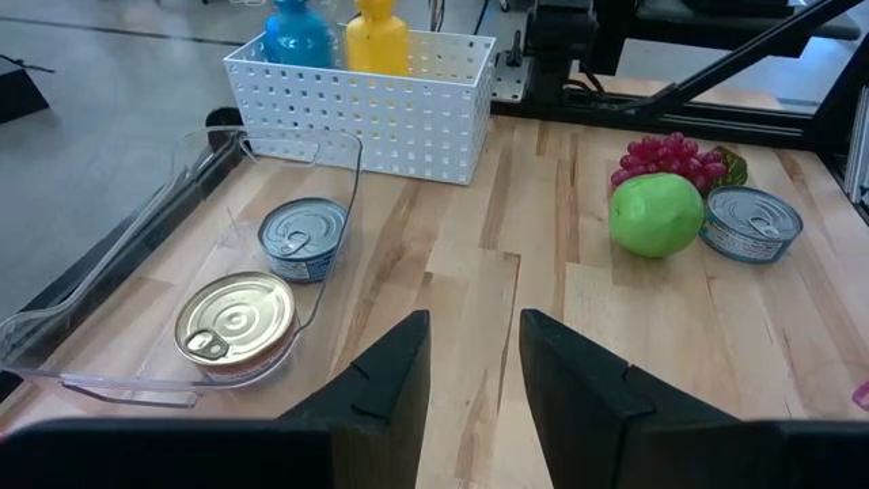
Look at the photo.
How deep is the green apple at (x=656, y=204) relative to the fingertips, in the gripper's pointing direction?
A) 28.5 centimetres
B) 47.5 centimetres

A)

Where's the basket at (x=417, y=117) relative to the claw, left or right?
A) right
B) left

B)

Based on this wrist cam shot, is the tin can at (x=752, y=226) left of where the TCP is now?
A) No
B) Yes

A)

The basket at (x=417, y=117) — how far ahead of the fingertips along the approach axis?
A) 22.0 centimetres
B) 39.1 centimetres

B)

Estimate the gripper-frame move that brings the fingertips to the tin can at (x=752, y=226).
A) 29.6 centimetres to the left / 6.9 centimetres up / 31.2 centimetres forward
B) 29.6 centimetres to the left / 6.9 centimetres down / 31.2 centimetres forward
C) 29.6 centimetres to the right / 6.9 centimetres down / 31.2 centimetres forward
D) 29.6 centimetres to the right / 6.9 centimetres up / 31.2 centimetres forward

C)

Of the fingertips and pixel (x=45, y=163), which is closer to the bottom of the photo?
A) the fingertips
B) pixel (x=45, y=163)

A)

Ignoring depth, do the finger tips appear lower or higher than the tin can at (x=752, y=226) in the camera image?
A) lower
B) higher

A)

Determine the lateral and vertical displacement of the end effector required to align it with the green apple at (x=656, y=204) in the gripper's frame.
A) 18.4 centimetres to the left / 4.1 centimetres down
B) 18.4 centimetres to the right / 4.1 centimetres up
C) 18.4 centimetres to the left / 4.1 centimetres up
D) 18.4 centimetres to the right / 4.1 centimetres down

D)

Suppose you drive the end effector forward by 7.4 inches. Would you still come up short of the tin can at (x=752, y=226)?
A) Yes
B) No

A)

